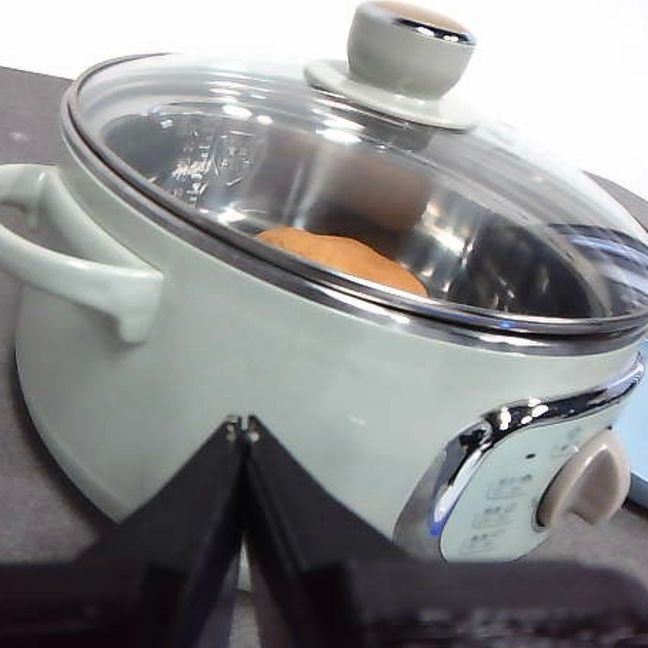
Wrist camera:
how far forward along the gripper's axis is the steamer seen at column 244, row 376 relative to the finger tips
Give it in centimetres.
~5.3 cm
